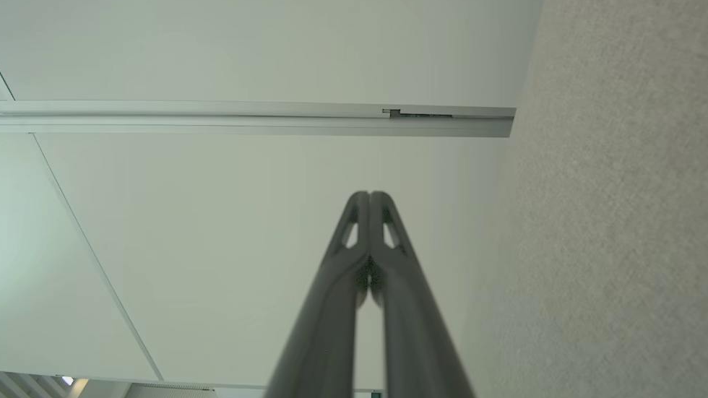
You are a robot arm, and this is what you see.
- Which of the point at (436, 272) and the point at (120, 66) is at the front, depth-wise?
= point at (120, 66)
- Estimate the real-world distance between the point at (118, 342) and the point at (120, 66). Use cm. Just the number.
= 100.6
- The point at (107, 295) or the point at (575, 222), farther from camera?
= point at (107, 295)
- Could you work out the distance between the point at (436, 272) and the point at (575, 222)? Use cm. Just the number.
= 71.8
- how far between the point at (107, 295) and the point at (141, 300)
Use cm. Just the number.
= 11.2
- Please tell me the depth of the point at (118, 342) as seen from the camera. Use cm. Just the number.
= 125.8
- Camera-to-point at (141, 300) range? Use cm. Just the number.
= 110.6
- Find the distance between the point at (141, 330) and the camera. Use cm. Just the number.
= 119.3
